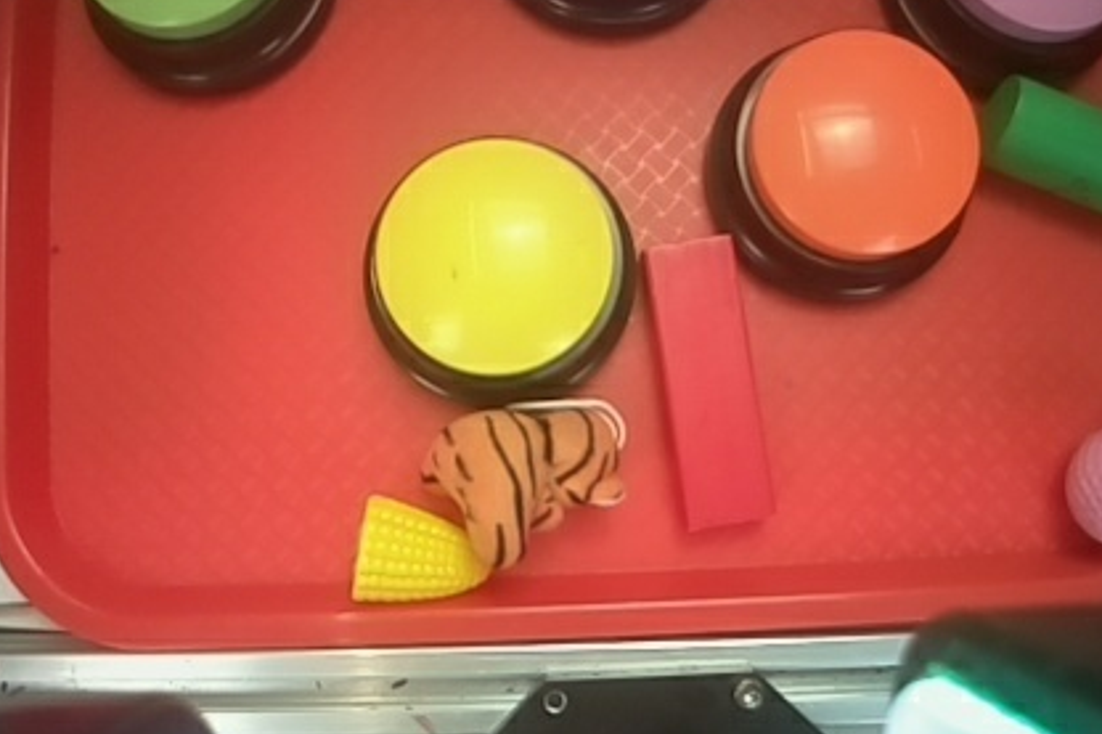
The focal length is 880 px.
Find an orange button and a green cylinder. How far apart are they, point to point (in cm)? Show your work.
Orange button: pixel (862, 147), depth ≈ 26.1 cm
Green cylinder: pixel (1084, 147), depth ≈ 27.3 cm
Gap in the image plane ≈ 7.8 cm
Depth gap = 27.3 − 26.1 = 1.2 cm
Distance = √(gap in the image plane² + depth gap²) = √(7.8² + 1.2²) = 7.9 cm
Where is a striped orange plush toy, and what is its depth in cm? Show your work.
Location: (523, 470)
Opposite edges: (499, 408), (563, 515)
Size in pixels = √((563 − 499)² + (515 − 408)²) = 125 px
Real size ≈ 3.7 cm
Distance from the camera = focal length × real size ÷ size in pixels = 880 × 3.7 ÷ 125 = 26.0 cm
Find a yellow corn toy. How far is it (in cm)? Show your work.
Location: (409, 552)
Opposite edges: (419, 510), (419, 600)
Size in pixels = 600 − 510 = 90 px
Real size ≈ 2.8 cm
Distance from the camera = focal length × real size ÷ size in pixels = 880 × 2.8 ÷ 90 = 27.4 cm
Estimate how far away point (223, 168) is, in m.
0.293
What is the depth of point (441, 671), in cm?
27.9
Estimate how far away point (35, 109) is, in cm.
28.7
